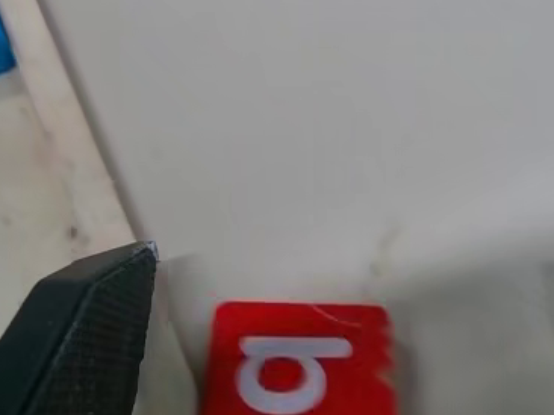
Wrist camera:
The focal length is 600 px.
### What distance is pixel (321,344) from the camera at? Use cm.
9.9 centimetres

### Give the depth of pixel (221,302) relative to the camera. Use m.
0.111 metres

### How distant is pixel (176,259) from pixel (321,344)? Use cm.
3.4 centimetres

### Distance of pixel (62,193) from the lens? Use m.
0.122 metres

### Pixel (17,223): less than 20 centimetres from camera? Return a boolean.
True

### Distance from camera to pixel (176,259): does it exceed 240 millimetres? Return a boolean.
False

